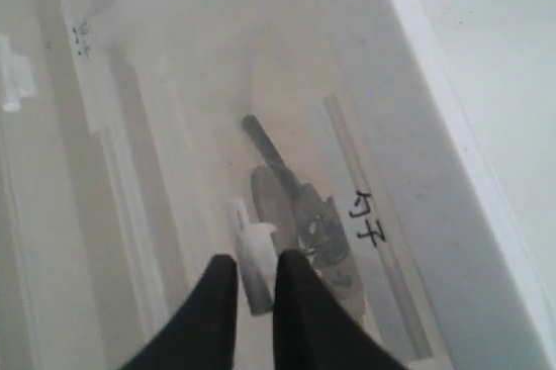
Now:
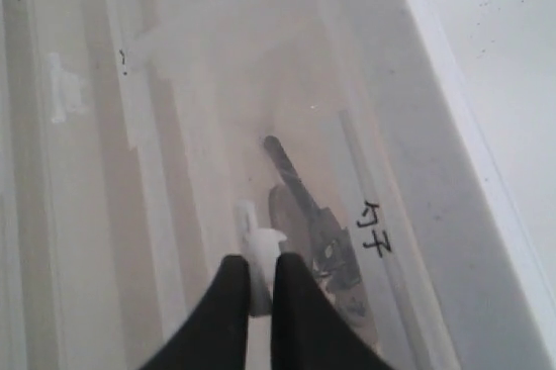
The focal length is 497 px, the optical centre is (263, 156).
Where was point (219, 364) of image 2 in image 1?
on the gripper
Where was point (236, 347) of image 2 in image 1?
on the gripper
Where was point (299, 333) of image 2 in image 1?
on the gripper
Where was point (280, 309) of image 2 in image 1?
on the gripper
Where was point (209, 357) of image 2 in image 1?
on the gripper
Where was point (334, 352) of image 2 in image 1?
on the gripper
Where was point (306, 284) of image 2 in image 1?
on the gripper
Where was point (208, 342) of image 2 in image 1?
on the gripper
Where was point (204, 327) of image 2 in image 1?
on the gripper
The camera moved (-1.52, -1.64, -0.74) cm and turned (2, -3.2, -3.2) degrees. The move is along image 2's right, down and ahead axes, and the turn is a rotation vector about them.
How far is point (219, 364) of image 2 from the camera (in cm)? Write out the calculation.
In image 1: it moves with the camera, so can't triangulate
Depth ≈ 7.2 cm
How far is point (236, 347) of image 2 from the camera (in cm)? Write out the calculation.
In image 1: it moves with the camera, so can't triangulate
Depth ≈ 7.8 cm
